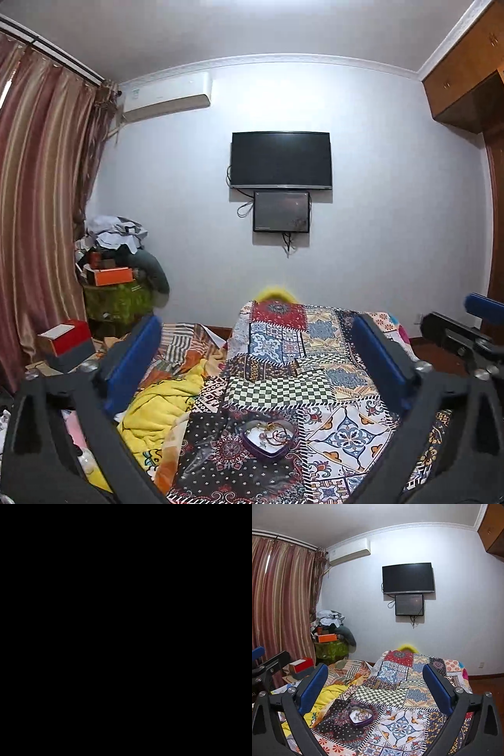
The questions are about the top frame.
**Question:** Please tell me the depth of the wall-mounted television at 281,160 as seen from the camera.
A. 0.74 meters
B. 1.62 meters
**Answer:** B

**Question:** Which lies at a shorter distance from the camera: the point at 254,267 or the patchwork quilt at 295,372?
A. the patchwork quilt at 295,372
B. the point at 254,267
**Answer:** A

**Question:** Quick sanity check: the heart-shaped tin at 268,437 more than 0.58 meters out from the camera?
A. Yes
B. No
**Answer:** B

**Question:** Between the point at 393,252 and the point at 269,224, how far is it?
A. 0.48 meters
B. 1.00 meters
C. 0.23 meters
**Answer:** B

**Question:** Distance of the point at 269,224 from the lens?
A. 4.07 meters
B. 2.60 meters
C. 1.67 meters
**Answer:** C

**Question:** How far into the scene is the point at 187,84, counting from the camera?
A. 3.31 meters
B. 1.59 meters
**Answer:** B

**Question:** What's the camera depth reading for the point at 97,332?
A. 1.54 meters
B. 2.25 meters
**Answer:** A

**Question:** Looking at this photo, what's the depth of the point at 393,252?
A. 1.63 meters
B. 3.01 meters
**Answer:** A

